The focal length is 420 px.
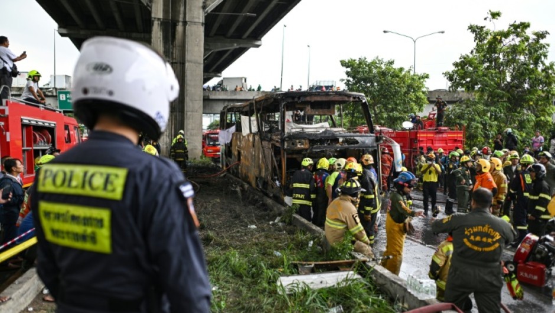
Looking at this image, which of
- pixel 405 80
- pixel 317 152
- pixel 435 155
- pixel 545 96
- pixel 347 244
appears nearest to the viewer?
pixel 347 244

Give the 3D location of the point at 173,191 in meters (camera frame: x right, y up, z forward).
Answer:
(-0.35, -0.12, 1.41)

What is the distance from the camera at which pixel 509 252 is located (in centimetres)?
754

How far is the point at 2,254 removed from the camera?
4.25 metres

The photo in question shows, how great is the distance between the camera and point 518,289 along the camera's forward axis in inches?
175

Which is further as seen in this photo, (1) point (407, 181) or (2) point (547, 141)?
(2) point (547, 141)

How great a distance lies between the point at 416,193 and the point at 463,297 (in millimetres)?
11187

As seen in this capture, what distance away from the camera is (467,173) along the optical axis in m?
10.7

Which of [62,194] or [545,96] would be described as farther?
[545,96]

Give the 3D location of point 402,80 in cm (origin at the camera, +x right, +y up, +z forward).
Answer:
(789, 477, 2625)

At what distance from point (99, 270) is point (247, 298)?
336 centimetres

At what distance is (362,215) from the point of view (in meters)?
7.18

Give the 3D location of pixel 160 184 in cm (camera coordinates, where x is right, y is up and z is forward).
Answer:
(-40, -9, 140)

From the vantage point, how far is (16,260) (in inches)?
239

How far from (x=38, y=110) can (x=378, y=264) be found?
8.13 metres

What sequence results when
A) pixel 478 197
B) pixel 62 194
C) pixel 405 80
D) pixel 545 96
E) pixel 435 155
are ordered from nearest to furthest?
1. pixel 62 194
2. pixel 478 197
3. pixel 435 155
4. pixel 545 96
5. pixel 405 80

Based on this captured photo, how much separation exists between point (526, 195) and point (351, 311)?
594cm

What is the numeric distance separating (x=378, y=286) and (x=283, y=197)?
478cm

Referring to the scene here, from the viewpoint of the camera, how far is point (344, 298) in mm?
4531

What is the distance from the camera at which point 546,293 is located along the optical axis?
220 inches

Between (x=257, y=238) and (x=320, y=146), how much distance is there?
2.72 m

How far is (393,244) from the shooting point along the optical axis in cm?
575
